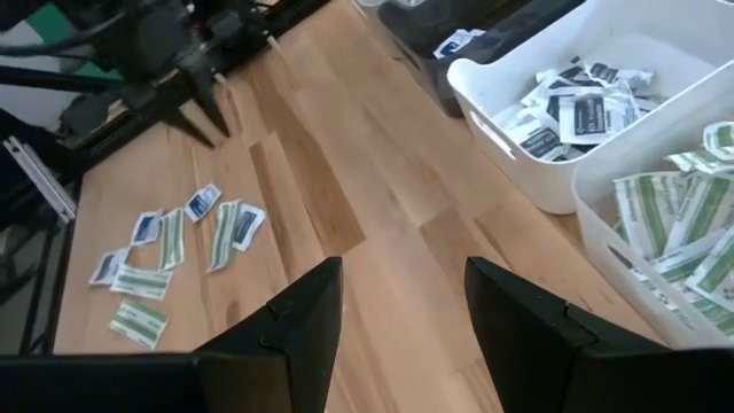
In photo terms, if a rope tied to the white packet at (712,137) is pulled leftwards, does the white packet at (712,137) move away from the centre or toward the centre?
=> Toward the centre.
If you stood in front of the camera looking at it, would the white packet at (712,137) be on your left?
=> Yes.
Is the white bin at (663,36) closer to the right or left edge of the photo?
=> Right.
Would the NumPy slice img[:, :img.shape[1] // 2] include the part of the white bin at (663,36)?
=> No.
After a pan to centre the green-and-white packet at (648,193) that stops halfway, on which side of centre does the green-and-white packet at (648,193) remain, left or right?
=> Right.
